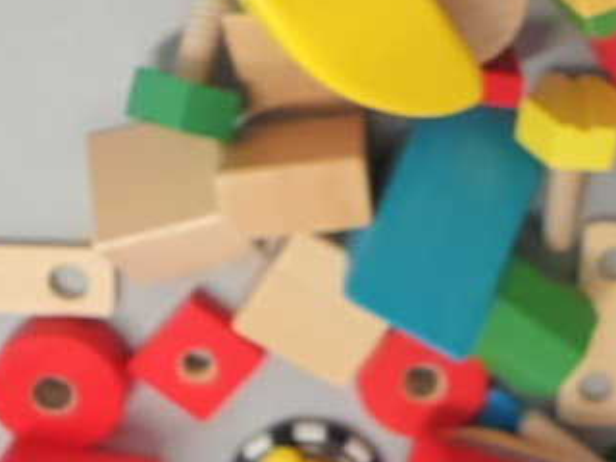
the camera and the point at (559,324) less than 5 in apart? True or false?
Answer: False.
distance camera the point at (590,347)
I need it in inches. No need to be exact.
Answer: 14 in.
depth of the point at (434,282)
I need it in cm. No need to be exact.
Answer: Close to 29 cm.
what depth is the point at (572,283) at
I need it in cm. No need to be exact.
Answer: That's 34 cm.
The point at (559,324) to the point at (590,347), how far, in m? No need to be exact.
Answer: Just about 0.04 m.
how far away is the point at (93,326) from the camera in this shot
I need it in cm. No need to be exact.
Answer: Somewhere near 36 cm.
